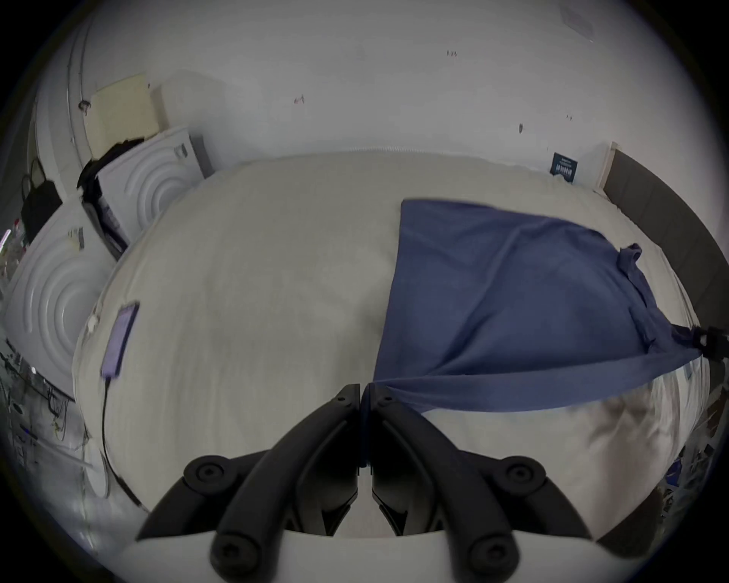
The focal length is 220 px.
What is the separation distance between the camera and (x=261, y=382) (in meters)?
0.185

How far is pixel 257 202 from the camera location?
0.430 meters

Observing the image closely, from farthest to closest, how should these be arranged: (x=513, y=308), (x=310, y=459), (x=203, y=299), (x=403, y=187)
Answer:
(x=403, y=187)
(x=203, y=299)
(x=513, y=308)
(x=310, y=459)

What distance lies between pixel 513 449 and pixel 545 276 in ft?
0.770

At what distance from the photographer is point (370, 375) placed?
0.613 feet

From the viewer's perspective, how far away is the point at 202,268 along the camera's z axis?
0.297 meters

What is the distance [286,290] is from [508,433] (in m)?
0.285

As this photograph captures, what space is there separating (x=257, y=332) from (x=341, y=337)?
0.097 meters

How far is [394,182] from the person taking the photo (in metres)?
0.444

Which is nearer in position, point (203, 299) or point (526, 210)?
point (203, 299)

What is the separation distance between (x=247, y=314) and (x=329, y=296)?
4.08 inches

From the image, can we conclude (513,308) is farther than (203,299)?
No

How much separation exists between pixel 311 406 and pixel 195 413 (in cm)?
13.7

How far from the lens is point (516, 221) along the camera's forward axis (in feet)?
1.046

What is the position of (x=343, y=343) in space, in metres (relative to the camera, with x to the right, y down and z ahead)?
(-0.021, 0.051, 0.209)

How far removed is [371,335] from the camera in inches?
8.37

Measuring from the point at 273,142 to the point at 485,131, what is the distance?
3.153 feet

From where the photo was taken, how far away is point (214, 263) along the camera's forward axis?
30.1 cm

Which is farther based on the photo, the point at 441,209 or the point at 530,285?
the point at 441,209

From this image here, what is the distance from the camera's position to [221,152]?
32.78 inches

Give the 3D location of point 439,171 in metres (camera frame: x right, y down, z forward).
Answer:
(0.203, -0.328, 0.503)

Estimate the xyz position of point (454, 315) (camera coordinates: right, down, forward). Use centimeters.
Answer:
(9.4, 2.5, 21.4)

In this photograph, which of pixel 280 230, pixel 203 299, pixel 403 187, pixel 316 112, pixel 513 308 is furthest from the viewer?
pixel 316 112
